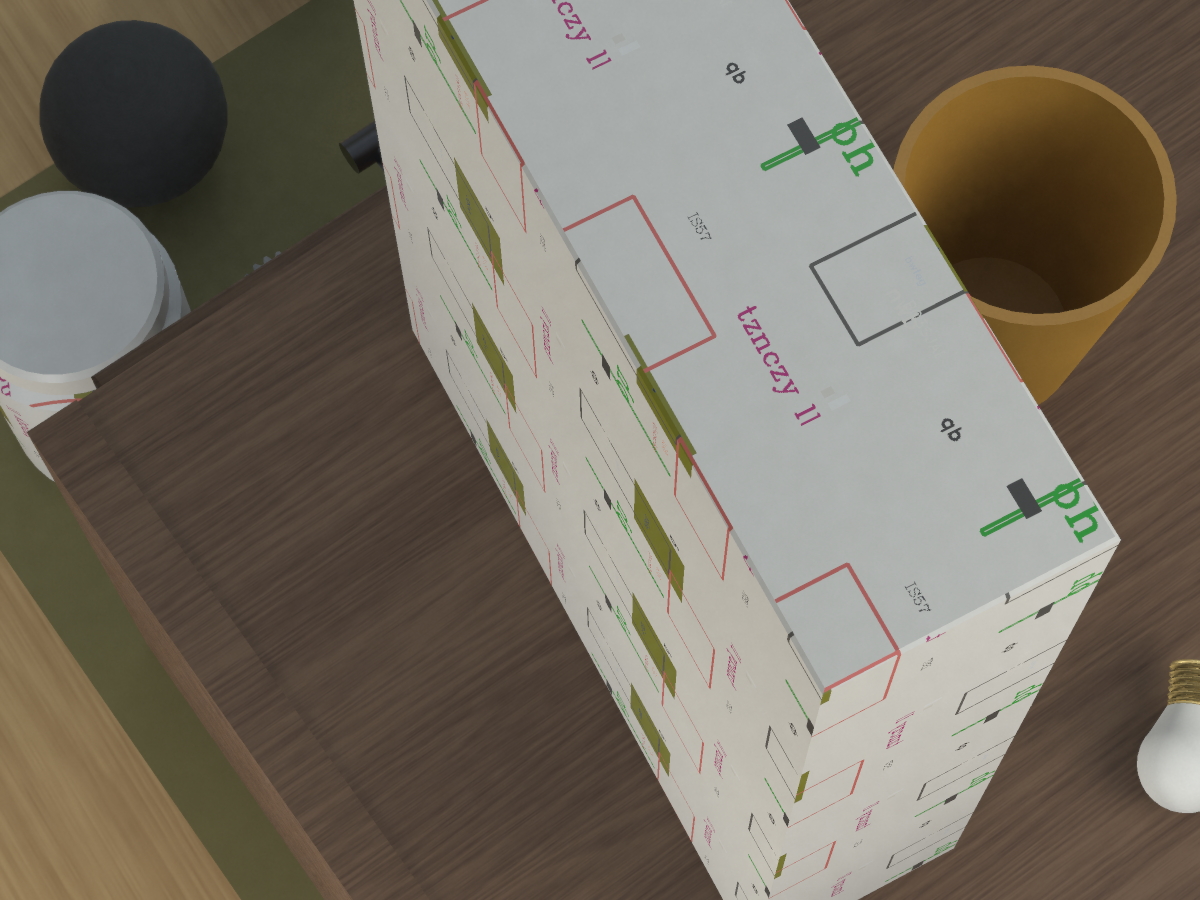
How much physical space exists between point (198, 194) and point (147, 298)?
14.2cm

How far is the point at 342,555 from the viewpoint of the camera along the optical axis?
78.2cm

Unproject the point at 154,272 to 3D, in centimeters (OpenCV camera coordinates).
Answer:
(-14.1, -5.6, 92.1)

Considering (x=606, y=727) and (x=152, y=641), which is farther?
(x=152, y=641)

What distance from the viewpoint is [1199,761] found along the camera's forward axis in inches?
29.03

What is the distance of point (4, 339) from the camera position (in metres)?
0.913

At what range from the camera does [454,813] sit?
0.759 meters

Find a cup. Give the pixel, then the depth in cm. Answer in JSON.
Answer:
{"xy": [1041, 207], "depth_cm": 77.6}

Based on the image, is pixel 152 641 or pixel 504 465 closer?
pixel 504 465

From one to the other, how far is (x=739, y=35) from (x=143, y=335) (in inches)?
16.42

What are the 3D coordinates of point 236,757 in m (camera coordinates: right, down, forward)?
(-0.110, 0.093, 0.885)

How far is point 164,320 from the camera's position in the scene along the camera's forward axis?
3.045 ft

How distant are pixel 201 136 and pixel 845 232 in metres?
0.524

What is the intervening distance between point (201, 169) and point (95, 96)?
0.154 ft

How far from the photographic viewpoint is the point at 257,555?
2.566 feet

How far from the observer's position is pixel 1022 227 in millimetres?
788

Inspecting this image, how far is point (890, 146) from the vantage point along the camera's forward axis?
82.1 cm

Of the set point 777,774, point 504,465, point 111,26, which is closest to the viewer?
point 777,774
